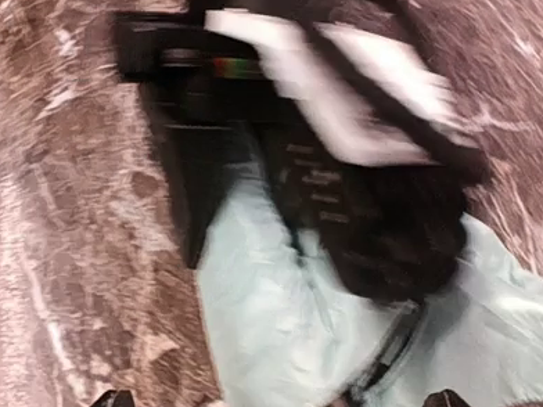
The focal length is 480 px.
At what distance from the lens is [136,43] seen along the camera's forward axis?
0.400 feet

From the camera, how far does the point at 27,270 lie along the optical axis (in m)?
0.21

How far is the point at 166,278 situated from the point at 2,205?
0.10 meters

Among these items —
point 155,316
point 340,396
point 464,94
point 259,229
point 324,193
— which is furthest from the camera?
point 464,94

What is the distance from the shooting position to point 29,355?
0.20 meters

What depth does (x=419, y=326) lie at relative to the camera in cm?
20.1

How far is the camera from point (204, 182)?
0.526ft

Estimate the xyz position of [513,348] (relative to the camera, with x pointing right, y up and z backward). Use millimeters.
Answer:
(105, -65, -183)

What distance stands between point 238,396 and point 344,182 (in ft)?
0.36

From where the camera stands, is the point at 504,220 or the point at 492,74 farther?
the point at 492,74

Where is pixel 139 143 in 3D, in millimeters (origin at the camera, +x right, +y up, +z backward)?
(-74, 33, -256)

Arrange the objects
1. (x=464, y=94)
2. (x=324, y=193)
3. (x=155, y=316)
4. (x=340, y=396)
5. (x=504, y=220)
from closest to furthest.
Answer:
1. (x=324, y=193)
2. (x=340, y=396)
3. (x=155, y=316)
4. (x=504, y=220)
5. (x=464, y=94)

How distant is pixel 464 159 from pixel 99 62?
0.24 m

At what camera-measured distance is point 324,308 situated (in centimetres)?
16.0

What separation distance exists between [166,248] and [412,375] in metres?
0.13

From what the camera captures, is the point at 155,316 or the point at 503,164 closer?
the point at 155,316

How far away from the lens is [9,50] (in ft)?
0.88

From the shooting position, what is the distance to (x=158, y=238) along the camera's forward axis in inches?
9.17

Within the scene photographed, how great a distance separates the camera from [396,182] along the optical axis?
0.300 ft

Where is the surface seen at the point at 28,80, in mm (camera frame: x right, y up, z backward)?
(-151, 74, -261)

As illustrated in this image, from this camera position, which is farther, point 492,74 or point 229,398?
point 492,74

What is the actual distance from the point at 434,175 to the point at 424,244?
0.056ft

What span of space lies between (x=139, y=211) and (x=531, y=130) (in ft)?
0.93
